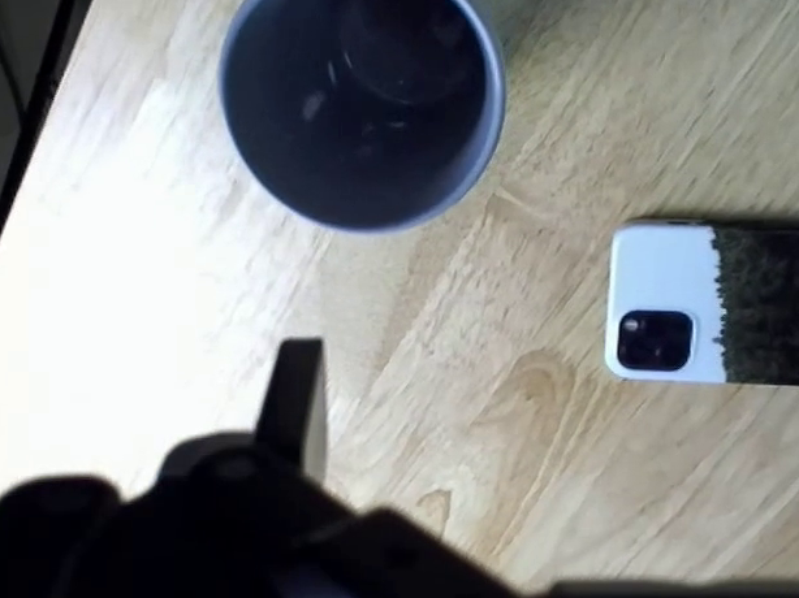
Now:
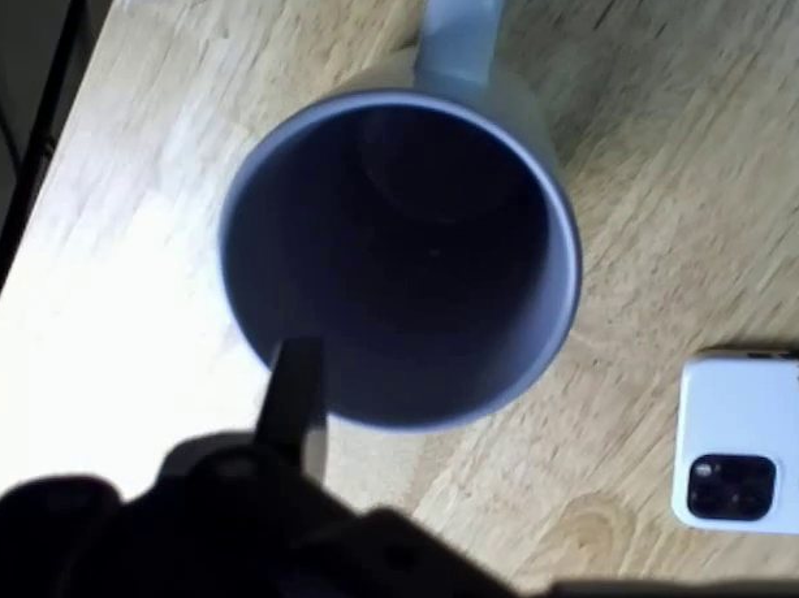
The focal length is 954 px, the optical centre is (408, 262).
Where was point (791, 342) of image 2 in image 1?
[706, 212]
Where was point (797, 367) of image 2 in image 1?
[709, 232]
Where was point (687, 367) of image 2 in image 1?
[617, 235]
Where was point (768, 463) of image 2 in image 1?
[686, 318]
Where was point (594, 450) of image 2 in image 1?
[539, 311]
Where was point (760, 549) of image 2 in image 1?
[682, 399]
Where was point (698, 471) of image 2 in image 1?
[626, 326]
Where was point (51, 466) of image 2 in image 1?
[67, 329]
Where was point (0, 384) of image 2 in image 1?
[24, 253]
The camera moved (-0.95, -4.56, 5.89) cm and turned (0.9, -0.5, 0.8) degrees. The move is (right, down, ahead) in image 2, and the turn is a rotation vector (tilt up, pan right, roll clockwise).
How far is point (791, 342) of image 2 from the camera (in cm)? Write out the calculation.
In image 1: (706, 212)
Lens distortion: small
Corrected for the turn = (706, 212) rotated by (-0.9, 0.5, -0.8) degrees = (714, 223)
Shift in y = 223 - 342 = -119 px
Pixels from centre = 223 - 262 = -39 px
Depth = (focal length × move down - pixels from centre × move ahead) / shift = (954 × (-4.56) - (-39) × 5.89) / (-119) = (-4350.24 - (-229.71)) / (-119) = -4120.53 / (-119) = 34.6 cm
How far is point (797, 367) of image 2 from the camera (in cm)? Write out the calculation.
In image 1: (709, 232)
Lens distortion: small
Corrected for the turn = (709, 232) rotated by (-0.9, 0.5, -0.8) degrees = (718, 243)
Shift in y = 243 - 367 = -124 px
Pixels from centre = 243 - 262 = -19 px
Depth = (focal length × move down - pixels from centre × move ahead) / shift = (954 × (-4.56) - (-19) × 5.89) / (-124) = (-4350.24 - (-111.91)) / (-124) = -4238.33 / (-124) = 34.2 cm
